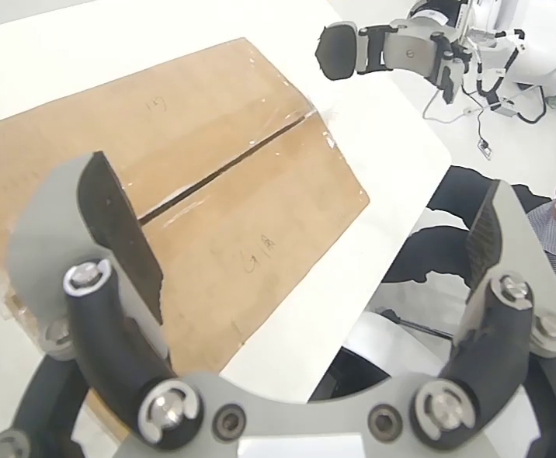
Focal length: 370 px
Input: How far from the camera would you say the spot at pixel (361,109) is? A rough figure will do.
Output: It's 710 mm away.
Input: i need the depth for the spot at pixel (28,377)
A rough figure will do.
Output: Its depth is about 376 mm.
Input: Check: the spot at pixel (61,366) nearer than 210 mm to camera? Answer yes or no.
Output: yes
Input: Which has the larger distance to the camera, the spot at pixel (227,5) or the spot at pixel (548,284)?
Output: That would be the spot at pixel (227,5).
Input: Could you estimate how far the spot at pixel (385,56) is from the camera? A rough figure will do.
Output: It's 350 mm away.
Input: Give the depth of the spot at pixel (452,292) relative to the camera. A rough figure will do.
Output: 1671 mm.
